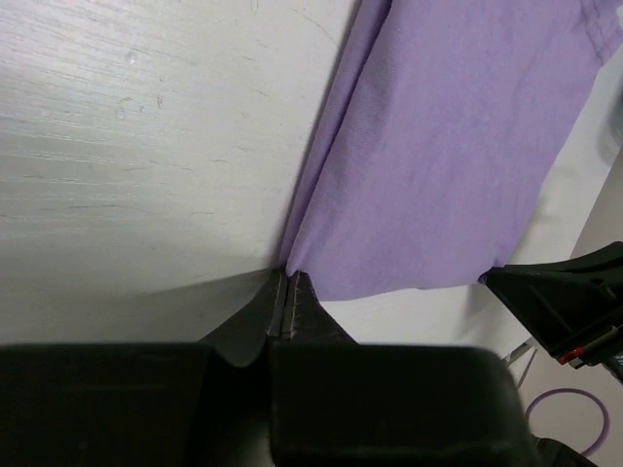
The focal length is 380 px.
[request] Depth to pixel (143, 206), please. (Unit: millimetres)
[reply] 101
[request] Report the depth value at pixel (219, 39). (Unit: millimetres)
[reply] 98
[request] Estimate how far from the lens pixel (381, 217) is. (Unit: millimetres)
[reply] 181
